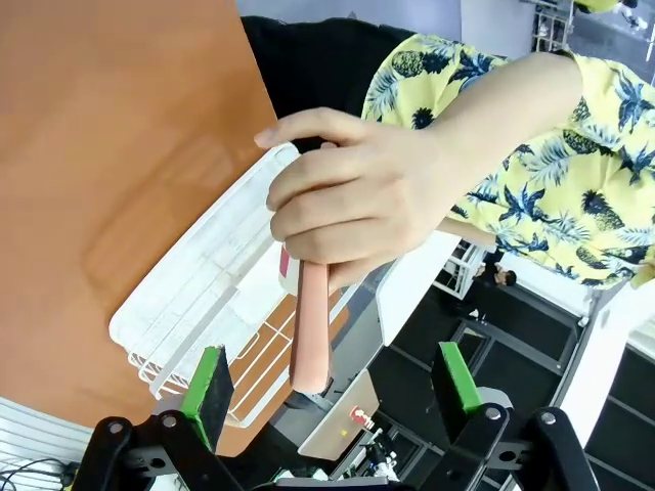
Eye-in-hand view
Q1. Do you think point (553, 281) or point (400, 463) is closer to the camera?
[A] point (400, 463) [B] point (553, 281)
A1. [A]

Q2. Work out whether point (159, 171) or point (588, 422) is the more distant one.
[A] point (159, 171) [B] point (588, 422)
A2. [B]

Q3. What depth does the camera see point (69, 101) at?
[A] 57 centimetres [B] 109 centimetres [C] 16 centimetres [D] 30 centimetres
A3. [D]

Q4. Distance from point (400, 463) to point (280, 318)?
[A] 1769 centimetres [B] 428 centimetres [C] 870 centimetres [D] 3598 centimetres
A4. [B]

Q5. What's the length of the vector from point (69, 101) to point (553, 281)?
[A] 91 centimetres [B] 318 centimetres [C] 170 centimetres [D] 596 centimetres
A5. [D]

